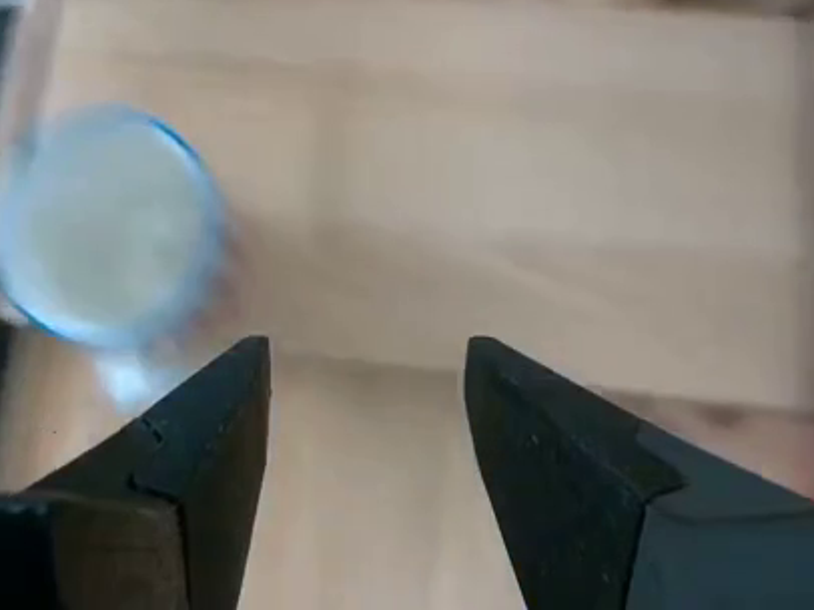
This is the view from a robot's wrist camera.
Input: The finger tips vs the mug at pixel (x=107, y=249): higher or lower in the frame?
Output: lower
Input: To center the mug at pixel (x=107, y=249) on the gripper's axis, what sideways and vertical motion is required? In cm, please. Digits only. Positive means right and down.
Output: (-8.5, 2.2)
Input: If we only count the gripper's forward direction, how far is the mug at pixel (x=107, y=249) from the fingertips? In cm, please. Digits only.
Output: 12.1
